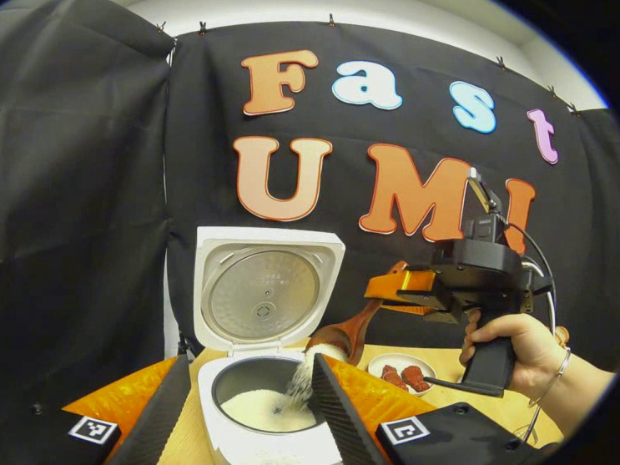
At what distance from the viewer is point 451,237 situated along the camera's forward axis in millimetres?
804

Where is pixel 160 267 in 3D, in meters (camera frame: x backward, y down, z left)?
(-0.881, 0.147, 0.558)

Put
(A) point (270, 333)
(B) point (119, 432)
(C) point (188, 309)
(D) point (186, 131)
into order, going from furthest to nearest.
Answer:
(C) point (188, 309), (D) point (186, 131), (A) point (270, 333), (B) point (119, 432)

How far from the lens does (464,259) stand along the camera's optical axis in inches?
7.32

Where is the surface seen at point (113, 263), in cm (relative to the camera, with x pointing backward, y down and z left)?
(-64.5, 10.0, 58.9)

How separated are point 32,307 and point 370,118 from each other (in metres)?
1.148

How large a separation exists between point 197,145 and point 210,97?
236 mm

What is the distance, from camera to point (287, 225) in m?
0.882

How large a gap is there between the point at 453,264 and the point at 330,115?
2.527 ft

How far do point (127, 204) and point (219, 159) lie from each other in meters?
0.373

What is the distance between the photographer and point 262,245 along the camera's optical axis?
36.7cm

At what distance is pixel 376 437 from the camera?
0.217ft

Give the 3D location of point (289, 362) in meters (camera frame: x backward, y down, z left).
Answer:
(-0.441, 0.273, 0.028)

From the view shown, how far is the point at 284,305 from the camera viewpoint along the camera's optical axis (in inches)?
17.07

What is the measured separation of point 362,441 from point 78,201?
2.550ft

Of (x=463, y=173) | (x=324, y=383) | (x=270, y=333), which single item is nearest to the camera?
(x=324, y=383)

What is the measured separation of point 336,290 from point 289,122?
65.8cm

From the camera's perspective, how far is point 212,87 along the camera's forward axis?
33.35 inches

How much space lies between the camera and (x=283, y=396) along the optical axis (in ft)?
1.476

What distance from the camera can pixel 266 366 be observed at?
1.434ft

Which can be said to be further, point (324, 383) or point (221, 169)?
point (221, 169)

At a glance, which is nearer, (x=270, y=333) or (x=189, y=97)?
(x=270, y=333)

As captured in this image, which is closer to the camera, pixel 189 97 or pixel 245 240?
pixel 245 240
